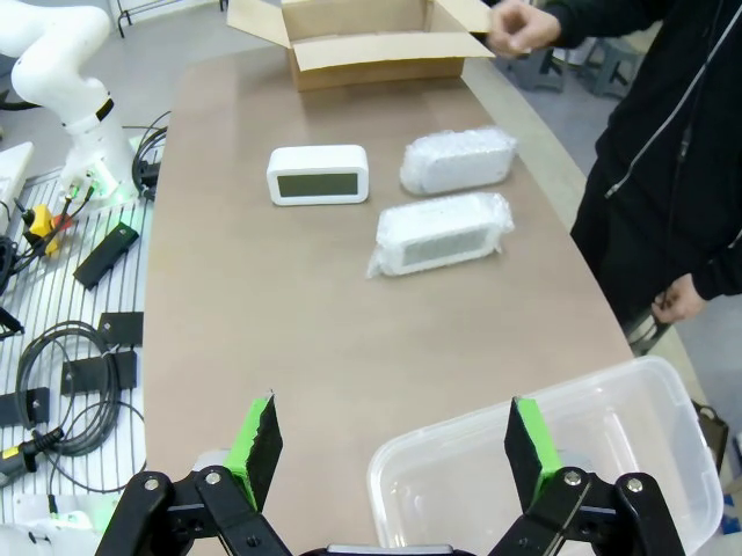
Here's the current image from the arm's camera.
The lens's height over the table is 433 millimetres.
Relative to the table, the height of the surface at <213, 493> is 334 millimetres.
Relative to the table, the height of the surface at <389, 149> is 0 millimetres.
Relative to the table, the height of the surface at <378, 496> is 97 millimetres.
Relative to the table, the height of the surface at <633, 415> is 22 millimetres.
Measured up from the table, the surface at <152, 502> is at 338 millimetres.
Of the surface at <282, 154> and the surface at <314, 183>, the surface at <282, 154> is higher.
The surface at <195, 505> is 332 millimetres above the table.
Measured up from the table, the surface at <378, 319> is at 0 millimetres.
